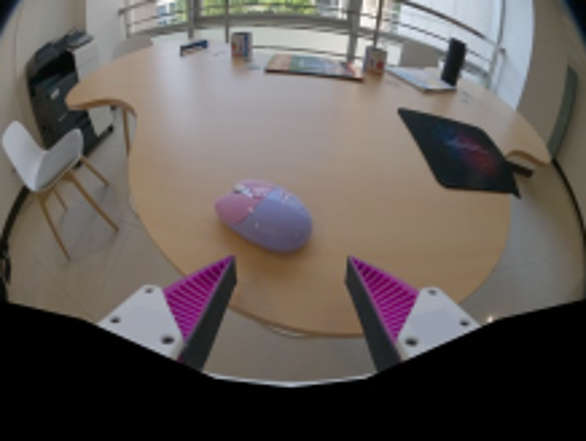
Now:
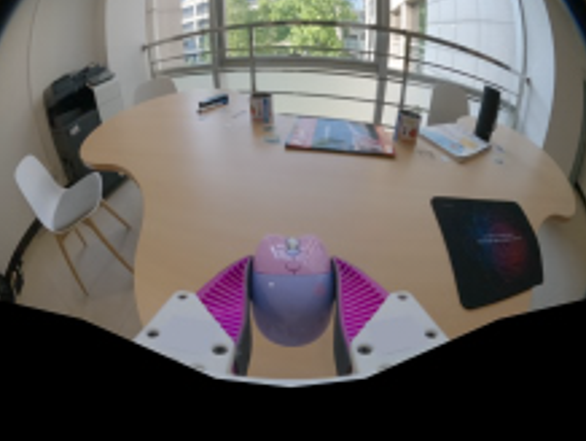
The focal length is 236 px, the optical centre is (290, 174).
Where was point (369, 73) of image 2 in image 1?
[341, 30]
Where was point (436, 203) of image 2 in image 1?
[403, 112]
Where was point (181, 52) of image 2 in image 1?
[156, 14]
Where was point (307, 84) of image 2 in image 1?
[280, 39]
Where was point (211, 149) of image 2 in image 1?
[196, 75]
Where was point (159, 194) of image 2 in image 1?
[151, 108]
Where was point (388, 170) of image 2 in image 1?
[358, 92]
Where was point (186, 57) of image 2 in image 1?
[161, 18]
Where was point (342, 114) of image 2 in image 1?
hidden
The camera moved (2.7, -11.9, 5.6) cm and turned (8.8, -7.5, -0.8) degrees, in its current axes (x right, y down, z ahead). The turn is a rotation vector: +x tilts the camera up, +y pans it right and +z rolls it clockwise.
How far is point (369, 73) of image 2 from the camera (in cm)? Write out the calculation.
Match in image 1: (341, 30)
Lens distortion: too large to triangulate
Depth by eye ≈ 175.5 cm
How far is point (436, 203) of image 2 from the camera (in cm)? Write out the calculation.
Match in image 1: (403, 112)
Lens distortion: too large to triangulate
Depth by eye ≈ 39.5 cm
